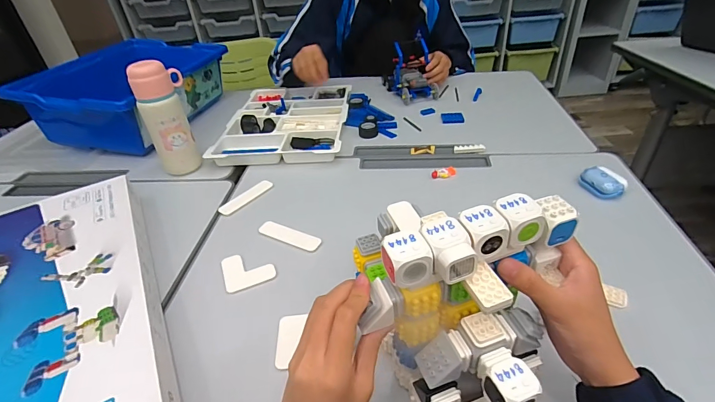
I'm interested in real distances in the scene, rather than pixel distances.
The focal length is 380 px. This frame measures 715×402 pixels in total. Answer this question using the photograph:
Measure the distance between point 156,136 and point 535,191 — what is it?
0.683m

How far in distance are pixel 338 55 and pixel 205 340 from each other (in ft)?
3.337

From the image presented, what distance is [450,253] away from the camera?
27.1 centimetres

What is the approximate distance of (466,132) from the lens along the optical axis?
816 mm

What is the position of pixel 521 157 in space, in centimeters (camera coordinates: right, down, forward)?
(30.5, -8.1, 70.8)

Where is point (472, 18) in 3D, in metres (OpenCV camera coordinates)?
(0.670, -1.065, 2.228)

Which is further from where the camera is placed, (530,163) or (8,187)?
(8,187)

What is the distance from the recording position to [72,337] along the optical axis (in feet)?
1.326

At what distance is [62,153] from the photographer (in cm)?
86.4

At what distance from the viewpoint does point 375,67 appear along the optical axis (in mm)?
1211

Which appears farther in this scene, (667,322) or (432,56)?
(432,56)

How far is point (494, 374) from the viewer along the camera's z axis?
283 mm

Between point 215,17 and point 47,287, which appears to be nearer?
point 47,287

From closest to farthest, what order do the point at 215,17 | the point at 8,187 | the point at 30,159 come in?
the point at 8,187
the point at 30,159
the point at 215,17

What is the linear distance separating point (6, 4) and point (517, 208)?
2255 mm

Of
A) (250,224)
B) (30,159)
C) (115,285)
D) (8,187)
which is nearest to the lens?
(115,285)

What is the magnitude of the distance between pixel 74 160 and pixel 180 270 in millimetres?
517

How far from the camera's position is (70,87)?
0.898 metres

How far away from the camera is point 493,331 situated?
0.302 meters

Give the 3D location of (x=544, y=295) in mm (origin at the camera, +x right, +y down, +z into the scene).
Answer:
(147, 74, 300)

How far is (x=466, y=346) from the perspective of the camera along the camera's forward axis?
0.306 m

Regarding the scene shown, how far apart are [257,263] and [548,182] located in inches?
19.38

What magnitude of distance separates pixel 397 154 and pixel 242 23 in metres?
1.836
